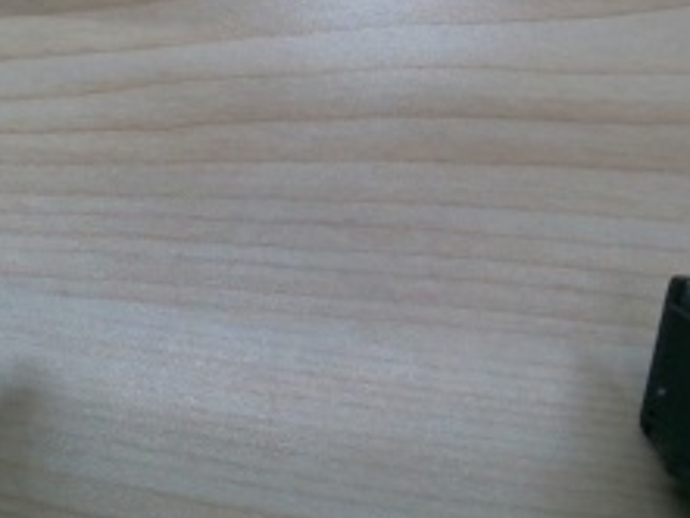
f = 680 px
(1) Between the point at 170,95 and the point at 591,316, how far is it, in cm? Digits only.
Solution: 8.0
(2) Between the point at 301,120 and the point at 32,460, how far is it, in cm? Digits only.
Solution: 7.1
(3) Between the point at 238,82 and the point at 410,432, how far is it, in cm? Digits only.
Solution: 6.9
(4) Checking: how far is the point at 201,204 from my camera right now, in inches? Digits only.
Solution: 4.4
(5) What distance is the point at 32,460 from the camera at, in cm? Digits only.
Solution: 9.0
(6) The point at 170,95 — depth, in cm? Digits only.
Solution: 12.1
